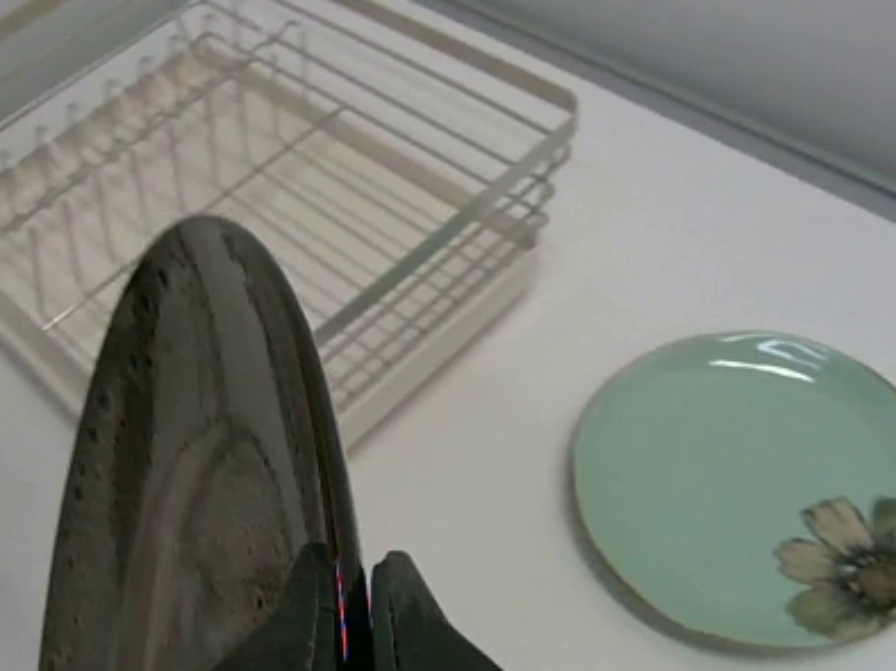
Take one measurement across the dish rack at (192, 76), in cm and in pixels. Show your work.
Real size ≈ 34.8 cm
Edges: (17, 353), (401, 14)
Apparent size = √((401 − 17)² + (353 − 14)²) = 512 px
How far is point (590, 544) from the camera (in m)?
0.494
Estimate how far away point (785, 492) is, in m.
0.486
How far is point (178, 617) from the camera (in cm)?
22.5
